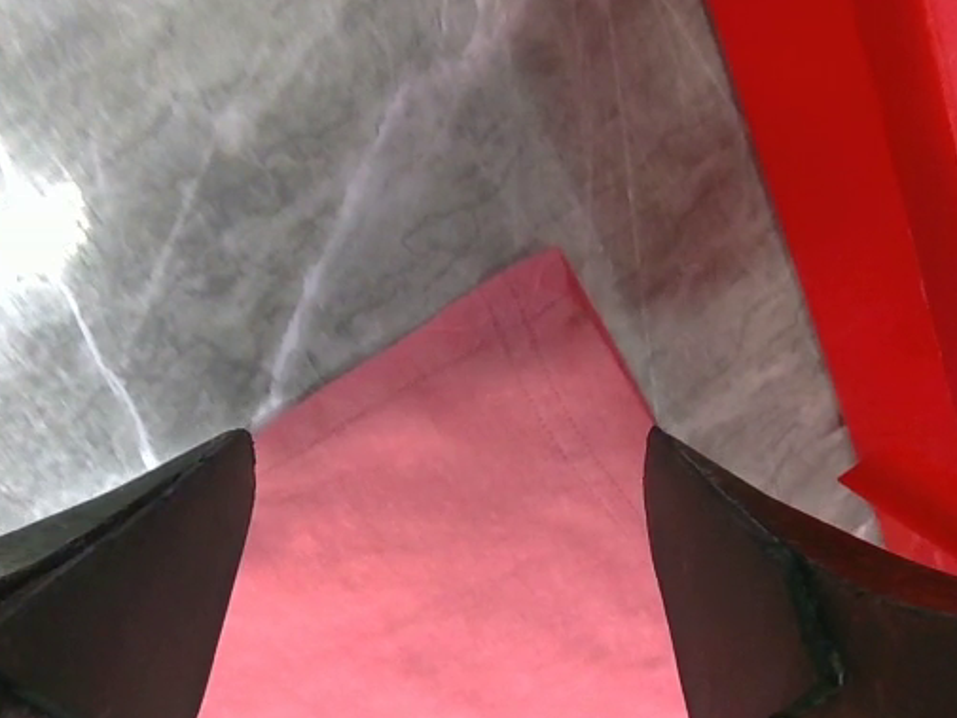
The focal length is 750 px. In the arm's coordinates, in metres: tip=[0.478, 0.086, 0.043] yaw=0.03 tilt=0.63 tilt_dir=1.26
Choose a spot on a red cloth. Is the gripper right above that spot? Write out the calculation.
Red cloth: at (446, 646)
Where the gripper would land: (421, 405)
Error right in the image ≈ 0.006 m
Error up in the image ≈ -0.069 m
Image right, in the arm's axes = (cos(yaw), sin(yaw)) = (cos(0.03), sin(0.03)) = (1.000, 0.030)
Image up, in the arm's axes = (-sin(yaw), cos(yaw)) = (-0.030, 1.000)
Move = error right * image right + error up * image up = 0.006 * (1.000, 0.030) + (-0.069) * (-0.030, 1.000) = (0.008, -0.069) m
Target = tip + move = (0.478, 0.086) + (0.008, -0.069) = (0.486, 0.017) m
Length of the move = sqrt(0.008^2 + (-0.069)^2) = 0.069 m
Lined up (within 0.02 m)? 0.069 >= 0.02, so no
